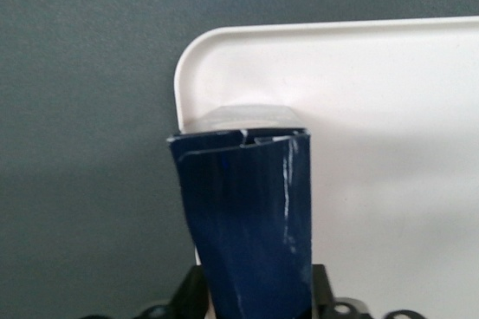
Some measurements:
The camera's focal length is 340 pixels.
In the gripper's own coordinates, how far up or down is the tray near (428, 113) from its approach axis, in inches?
3.1 in up
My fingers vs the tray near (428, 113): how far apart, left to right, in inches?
3.9 in to the right
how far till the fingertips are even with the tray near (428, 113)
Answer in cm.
4.5 cm
